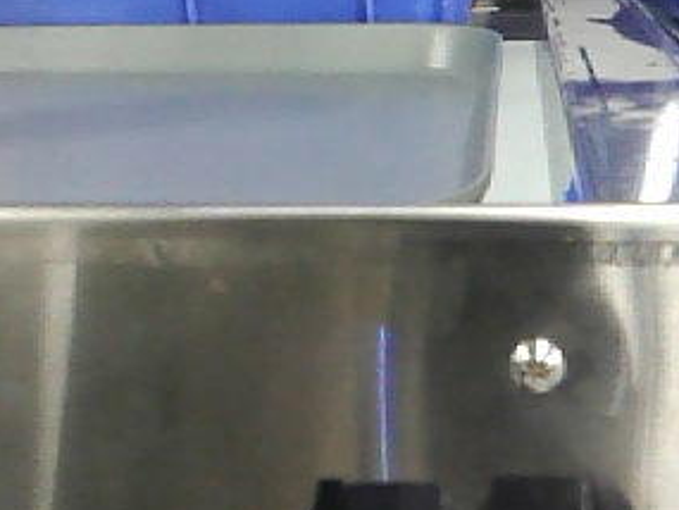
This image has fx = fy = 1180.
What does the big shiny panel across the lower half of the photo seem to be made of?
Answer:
It seems to be made of metal, perhaps stainless steel.
Which one is more in the foreground, pixel (403, 504) or pixel (303, 401)? Reply in plain English.
Answer:
Pixel (403, 504) is closer.
Which of pixel (532, 234) or the flat grey tray at (287, 113) is the shorter distance from the camera? Reply in plain English.
Answer:
Pixel (532, 234) is nearer the lens.
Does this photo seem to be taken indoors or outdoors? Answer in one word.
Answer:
Indoors
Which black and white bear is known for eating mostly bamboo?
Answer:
The giant panda is known for eating mostly bamboo.
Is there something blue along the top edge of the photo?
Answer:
Yes, there is.
